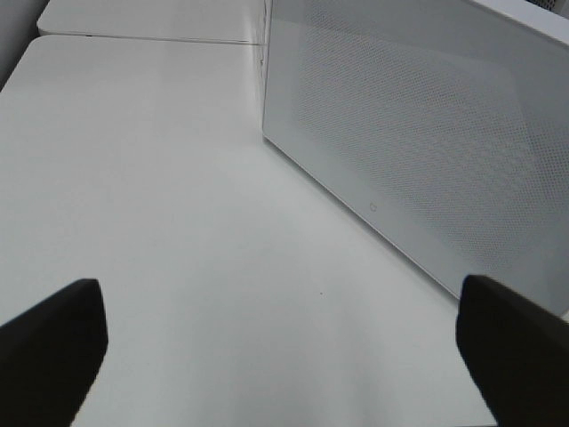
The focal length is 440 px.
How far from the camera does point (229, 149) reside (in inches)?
21.06

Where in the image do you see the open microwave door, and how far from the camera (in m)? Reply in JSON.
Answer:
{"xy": [418, 133], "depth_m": 0.354}

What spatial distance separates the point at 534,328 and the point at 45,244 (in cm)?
44.4

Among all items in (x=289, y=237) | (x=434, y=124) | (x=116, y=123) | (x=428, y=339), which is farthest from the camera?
(x=116, y=123)

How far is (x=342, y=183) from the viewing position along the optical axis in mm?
464

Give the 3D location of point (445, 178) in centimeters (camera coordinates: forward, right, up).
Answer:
(35.3, 13.0, 1.3)

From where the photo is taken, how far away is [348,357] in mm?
378

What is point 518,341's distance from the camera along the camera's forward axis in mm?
95

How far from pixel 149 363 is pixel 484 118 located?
0.319m

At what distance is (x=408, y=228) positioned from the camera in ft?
1.360

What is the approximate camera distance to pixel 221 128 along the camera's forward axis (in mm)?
559

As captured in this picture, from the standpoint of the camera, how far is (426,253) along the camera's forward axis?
0.412 metres

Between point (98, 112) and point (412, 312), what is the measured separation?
1.454ft

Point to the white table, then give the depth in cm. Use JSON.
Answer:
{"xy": [179, 178], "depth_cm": 50.0}

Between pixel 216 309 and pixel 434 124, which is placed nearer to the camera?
pixel 434 124

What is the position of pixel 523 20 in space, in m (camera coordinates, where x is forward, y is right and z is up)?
(0.261, 0.142, 0.103)

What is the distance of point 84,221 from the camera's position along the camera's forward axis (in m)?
0.452

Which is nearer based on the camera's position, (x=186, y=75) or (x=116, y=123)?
(x=116, y=123)

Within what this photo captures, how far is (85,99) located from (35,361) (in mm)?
556
